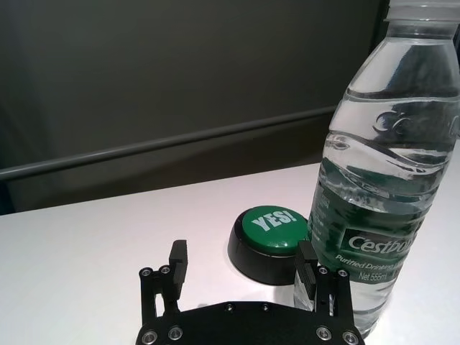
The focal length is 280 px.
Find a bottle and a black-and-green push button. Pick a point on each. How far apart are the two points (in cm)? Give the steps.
Bottle: at (389, 146), depth ≈ 12.8 cm
Black-and-green push button: at (267, 233), depth ≈ 26.1 cm
Gap across the image ≈ 7.7 cm
Depth gap = 26.1 - 12.8 = 13.3 cm
Straight-line distance = √(gap across the image² + depth gap²) = √(7.7² + 13.3²) = 15.4 cm
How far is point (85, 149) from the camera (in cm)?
76.4
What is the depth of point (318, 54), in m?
1.016
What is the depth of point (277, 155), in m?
1.162
